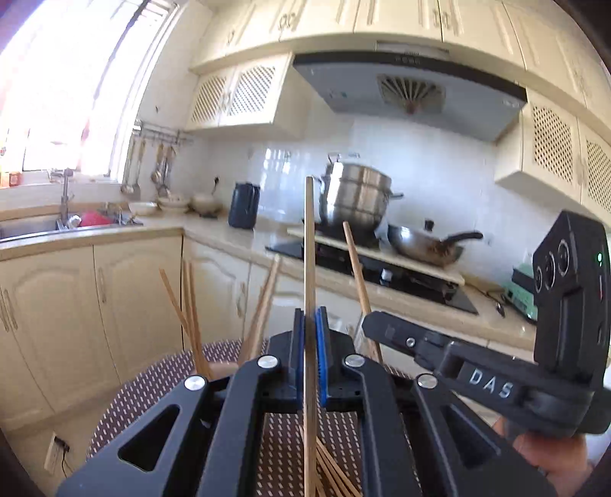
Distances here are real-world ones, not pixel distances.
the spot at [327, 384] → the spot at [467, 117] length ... 1134 mm
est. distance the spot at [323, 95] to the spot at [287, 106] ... 190 mm
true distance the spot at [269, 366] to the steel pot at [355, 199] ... 807 mm
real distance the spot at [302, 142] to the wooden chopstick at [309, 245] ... 1280 mm
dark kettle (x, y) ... [244, 205]
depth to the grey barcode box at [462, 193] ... no grey barcode box in view
